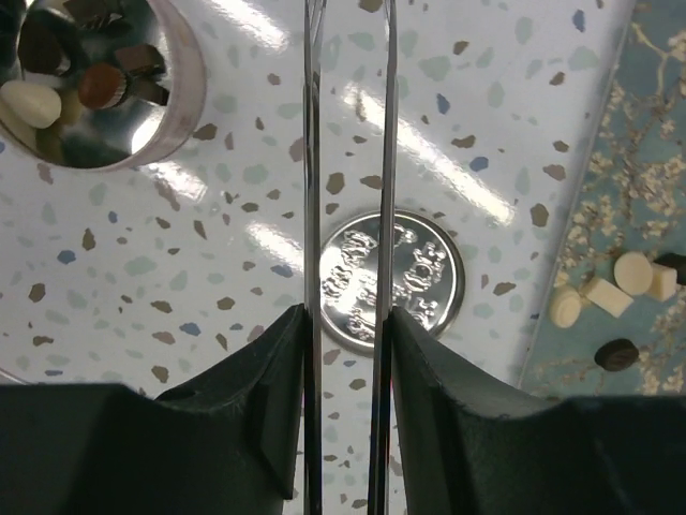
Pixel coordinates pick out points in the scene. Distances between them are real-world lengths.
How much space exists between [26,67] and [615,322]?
51.8 cm

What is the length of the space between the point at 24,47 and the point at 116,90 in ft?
0.214

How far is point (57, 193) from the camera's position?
13.59 inches

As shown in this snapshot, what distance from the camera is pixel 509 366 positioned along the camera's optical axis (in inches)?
15.91

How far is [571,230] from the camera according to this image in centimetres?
36.1

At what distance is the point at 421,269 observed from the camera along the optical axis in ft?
1.218

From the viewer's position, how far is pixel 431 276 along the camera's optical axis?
373 mm

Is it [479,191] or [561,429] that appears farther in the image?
[479,191]

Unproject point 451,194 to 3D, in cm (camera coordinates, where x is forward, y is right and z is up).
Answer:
(35.4, 8.4, 5.8)

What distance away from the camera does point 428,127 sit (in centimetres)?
33.8

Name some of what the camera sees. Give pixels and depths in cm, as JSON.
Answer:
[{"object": "tray", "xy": [642, 150], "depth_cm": 34.1}]

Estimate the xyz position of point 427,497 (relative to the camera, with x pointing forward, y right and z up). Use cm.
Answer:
(7.8, 1.4, -4.3)

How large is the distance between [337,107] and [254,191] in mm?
95

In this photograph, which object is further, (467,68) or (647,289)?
(647,289)

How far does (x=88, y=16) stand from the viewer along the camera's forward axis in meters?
0.284

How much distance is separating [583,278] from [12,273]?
50.3 cm

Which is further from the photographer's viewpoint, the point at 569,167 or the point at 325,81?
the point at 569,167

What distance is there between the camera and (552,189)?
0.355m
